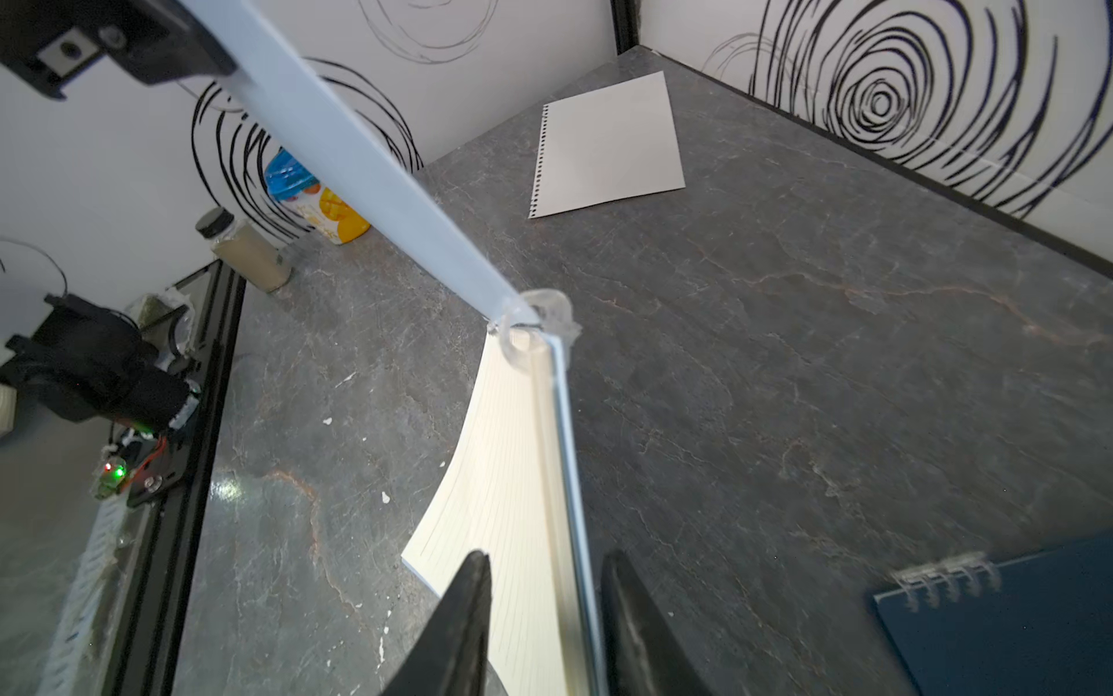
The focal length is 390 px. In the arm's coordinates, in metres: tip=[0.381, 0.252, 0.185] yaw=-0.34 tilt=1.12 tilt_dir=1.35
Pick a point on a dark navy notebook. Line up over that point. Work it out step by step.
Dark navy notebook: at (1006, 627)
Going straight down, the gripper lands at: (614, 623)
Error right in the picture ≈ 0.185 m
Error up in the picture ≈ -0.004 m
Picture right, in the arm's axes = (cos(yaw), sin(yaw)) = (cos(-0.34), sin(-0.34)) = (0.943, -0.333)
Picture up, in the arm's axes = (-sin(yaw), cos(yaw)) = (0.333, 0.943)
Move = error right × picture right + error up × picture up = 0.185 × (0.943, -0.333) + (-0.004) × (0.333, 0.943) = (0.173, -0.065) m
Target = tip + move = (0.381, 0.252) + (0.173, -0.065) = (0.554, 0.187) m
Distance to move = √(0.173² + (-0.065)²) = 0.185 m
Lined up before moving (within 0.02 m)? 0.185 ≥ 0.02, so no
